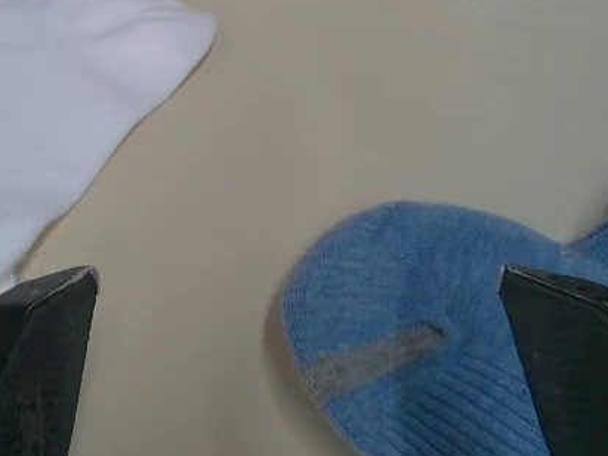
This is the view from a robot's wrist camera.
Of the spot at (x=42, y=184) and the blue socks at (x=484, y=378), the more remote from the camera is the spot at (x=42, y=184).
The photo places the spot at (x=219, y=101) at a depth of 7.9 inches.
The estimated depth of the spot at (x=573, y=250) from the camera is 6.2 inches.
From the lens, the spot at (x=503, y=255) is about 5.8 inches away.
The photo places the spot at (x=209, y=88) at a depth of 8.0 inches.
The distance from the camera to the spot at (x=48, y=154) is 6.7 inches.
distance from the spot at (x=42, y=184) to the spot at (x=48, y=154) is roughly 0.5 inches
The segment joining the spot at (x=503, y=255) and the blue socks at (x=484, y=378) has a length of 1.5 inches.
